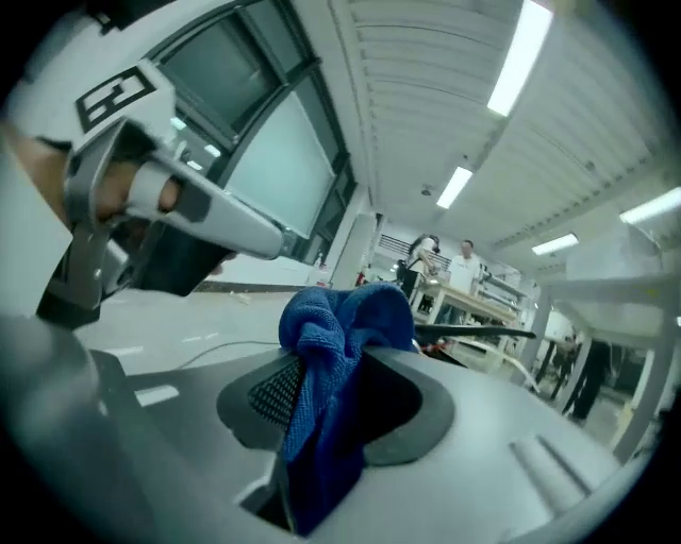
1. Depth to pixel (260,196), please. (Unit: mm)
roughly 1449 mm
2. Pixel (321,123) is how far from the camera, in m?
roughly 1.791 m
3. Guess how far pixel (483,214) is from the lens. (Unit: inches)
roughly 103.8 in
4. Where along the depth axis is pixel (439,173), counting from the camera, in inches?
roughly 93.5 in
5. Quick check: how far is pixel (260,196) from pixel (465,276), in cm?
roughly 299.8 cm
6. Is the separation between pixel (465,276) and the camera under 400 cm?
yep
